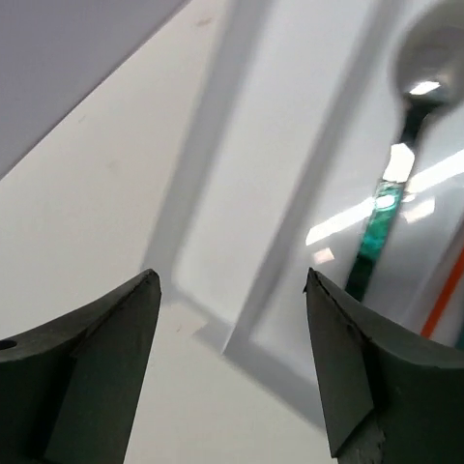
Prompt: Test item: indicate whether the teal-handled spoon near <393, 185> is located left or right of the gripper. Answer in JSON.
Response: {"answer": "right"}

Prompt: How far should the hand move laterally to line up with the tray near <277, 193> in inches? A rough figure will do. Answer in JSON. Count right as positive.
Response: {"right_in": 1}

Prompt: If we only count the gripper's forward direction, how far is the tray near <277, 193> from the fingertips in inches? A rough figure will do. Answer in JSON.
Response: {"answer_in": 4}

